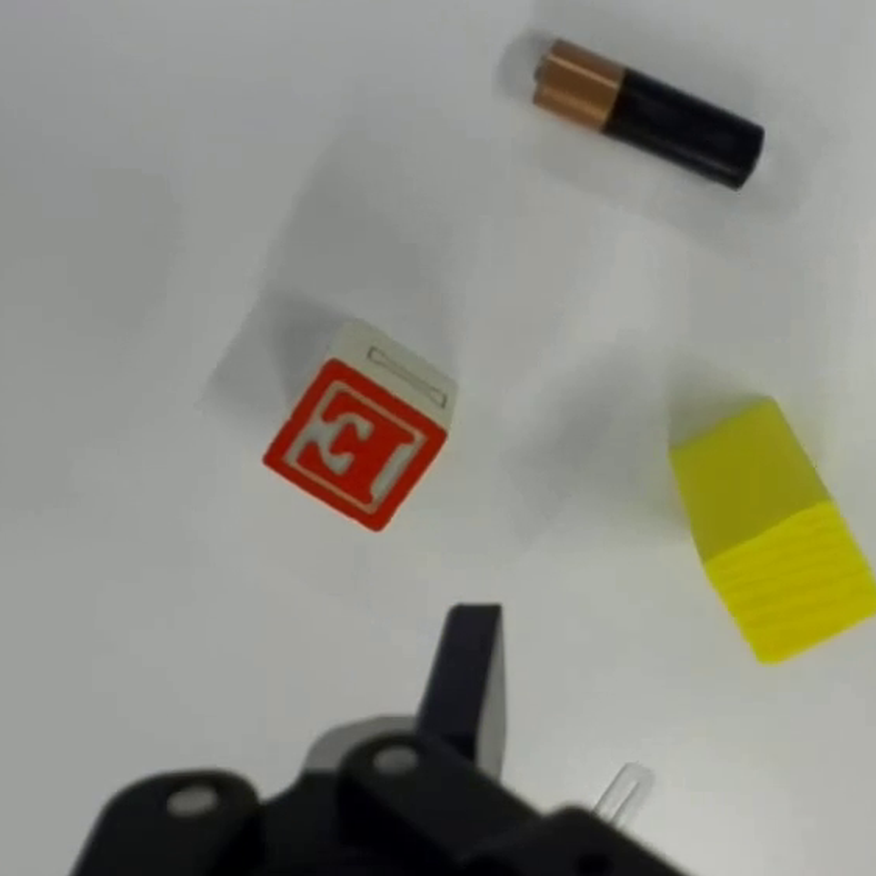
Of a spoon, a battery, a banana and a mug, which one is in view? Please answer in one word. Battery
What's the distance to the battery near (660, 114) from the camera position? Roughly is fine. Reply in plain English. The depth is 9 inches.
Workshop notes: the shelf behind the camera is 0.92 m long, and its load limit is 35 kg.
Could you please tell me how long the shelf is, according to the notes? The shelf is 0.92 m long.
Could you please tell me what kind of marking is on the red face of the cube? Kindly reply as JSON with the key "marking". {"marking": "letter"}
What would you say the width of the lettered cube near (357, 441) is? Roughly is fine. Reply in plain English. I'd put it at 1 inch.
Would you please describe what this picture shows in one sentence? A black gripper reaches over a pale surface holding a red and white lettered cube, a yellow block, a black and copper battery and a small clear object partly hidden by the gripper.
